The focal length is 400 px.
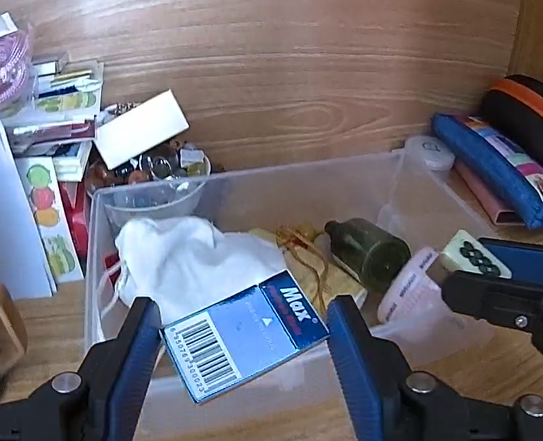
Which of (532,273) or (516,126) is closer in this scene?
(532,273)

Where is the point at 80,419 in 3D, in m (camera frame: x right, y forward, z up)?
(-0.038, 0.067, -0.041)

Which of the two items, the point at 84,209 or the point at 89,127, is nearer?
the point at 89,127

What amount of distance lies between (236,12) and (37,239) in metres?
0.254

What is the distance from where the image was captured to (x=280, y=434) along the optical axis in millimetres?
210

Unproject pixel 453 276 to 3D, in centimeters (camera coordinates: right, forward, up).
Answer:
(7.4, 15.0, -2.3)

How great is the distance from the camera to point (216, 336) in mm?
115

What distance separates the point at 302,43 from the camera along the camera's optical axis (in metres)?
0.357

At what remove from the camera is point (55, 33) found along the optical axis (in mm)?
278

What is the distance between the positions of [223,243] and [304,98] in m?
0.230

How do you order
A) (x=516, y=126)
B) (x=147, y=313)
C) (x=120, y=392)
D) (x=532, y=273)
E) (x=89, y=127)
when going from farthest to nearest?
(x=516, y=126)
(x=89, y=127)
(x=532, y=273)
(x=147, y=313)
(x=120, y=392)

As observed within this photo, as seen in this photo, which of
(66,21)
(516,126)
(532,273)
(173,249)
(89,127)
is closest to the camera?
(532,273)

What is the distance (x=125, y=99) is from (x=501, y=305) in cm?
33.3

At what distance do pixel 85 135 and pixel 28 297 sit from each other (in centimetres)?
13.9

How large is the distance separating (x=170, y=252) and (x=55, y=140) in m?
0.124

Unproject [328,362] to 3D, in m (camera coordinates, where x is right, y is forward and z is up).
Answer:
(0.028, 0.183, -0.069)

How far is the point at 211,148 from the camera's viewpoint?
1.290ft

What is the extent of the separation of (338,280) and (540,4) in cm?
43.0

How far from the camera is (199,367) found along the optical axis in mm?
109

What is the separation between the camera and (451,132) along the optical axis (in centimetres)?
42.5

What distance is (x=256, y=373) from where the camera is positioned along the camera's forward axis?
0.359ft

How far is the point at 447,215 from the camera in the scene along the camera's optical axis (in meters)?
0.285

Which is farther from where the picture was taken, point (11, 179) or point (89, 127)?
point (89, 127)
